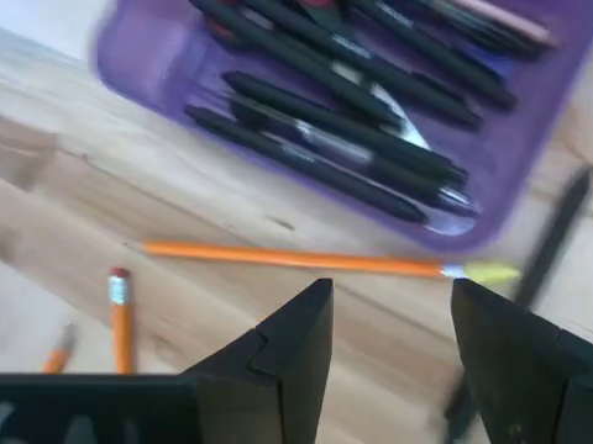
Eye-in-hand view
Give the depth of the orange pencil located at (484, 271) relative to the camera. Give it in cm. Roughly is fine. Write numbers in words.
nineteen centimetres
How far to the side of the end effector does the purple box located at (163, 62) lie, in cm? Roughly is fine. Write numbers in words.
twelve centimetres to the left
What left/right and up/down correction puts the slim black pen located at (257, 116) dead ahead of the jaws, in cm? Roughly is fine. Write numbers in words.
six centimetres to the left, four centimetres up
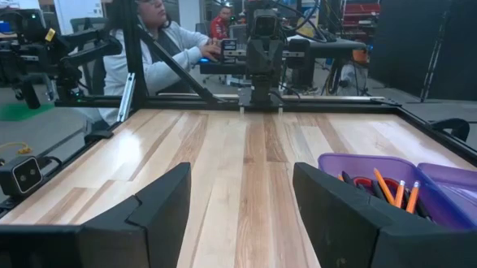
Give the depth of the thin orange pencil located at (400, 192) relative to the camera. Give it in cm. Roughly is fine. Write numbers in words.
thirty-five centimetres
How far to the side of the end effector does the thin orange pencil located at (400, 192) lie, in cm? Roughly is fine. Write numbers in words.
twenty-three centimetres to the right
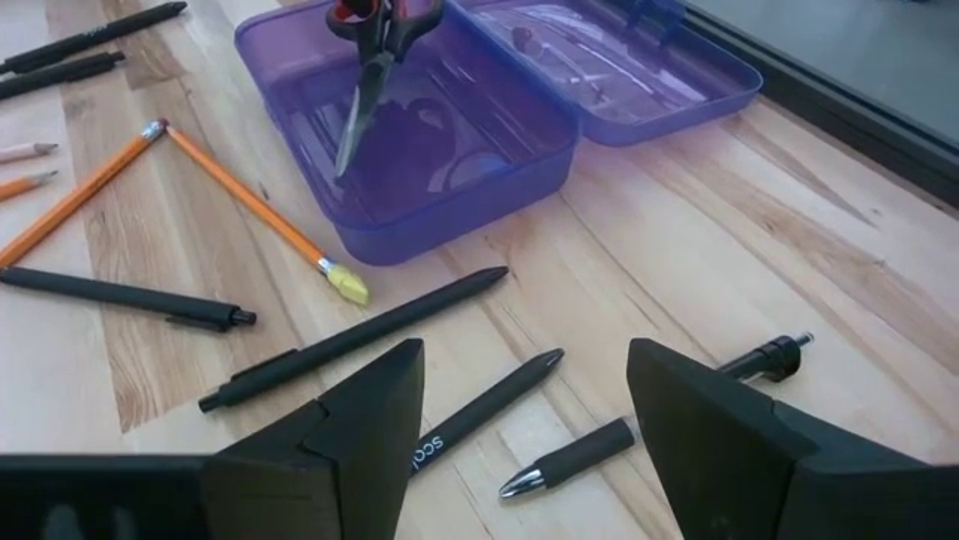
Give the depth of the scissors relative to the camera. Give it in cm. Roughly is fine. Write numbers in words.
twenty-nine centimetres
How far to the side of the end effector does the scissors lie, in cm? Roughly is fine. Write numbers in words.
seven centimetres to the left
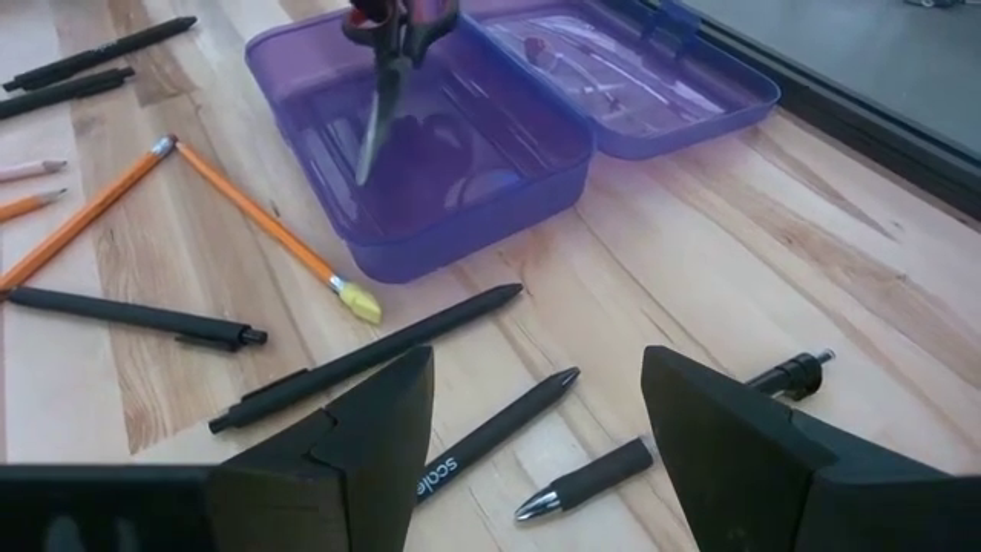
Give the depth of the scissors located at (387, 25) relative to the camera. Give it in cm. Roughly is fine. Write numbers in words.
thirty centimetres
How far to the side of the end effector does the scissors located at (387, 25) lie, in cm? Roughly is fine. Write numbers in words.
eight centimetres to the left
